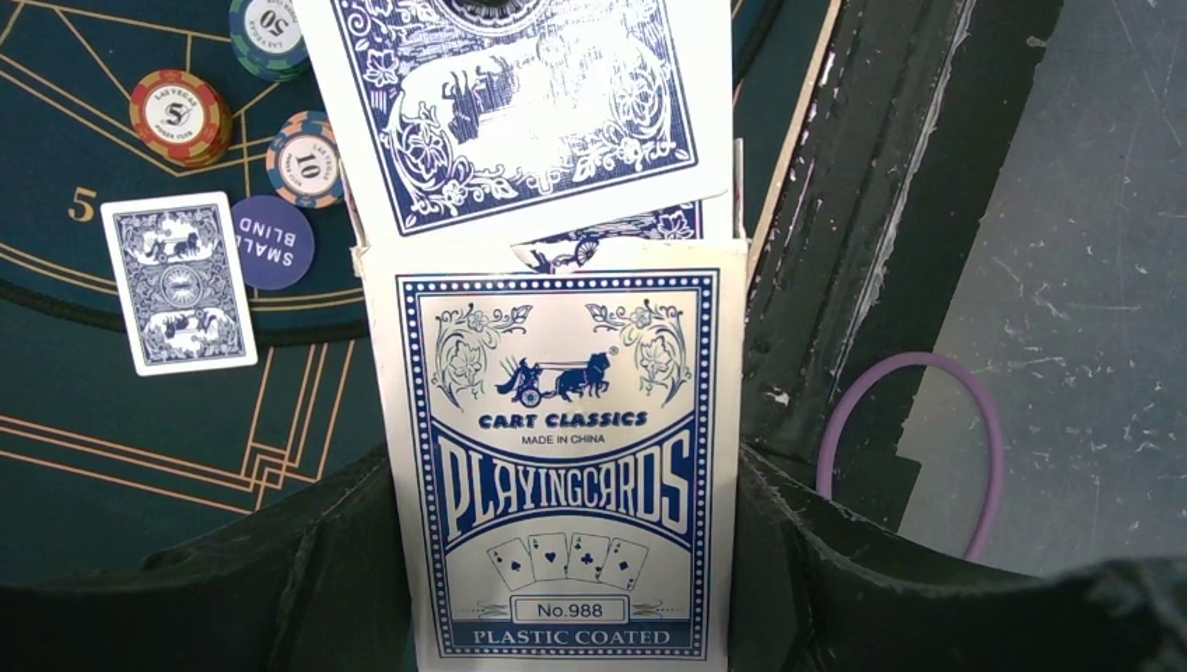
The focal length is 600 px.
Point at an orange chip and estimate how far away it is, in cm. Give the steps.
Position in the image: (179, 115)
Endpoints: (151, 147), (212, 86)
Span in the image = sqrt((212 - 151)**2 + (147 - 86)**2) = 86 px
Physical span ~ 4.1 cm
Depth = focal length * physical span / span in the image = 600 * 4.1 / 86 = 28.6 cm
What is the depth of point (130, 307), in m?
0.304
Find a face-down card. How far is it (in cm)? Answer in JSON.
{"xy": [179, 280], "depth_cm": 30.2}
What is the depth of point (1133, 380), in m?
0.348
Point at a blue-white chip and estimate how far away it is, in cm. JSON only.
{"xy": [304, 161], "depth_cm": 28.5}
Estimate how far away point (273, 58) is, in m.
0.278
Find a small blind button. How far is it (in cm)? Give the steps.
Position in the image: (273, 241)
Endpoints: (267, 194), (285, 289)
Span in the image = sqrt((285 - 267)**2 + (289 - 194)**2) = 97 px
Physical span ~ 4.8 cm
Depth = focal length * physical span / span in the image = 600 * 4.8 / 97 = 29.7 cm
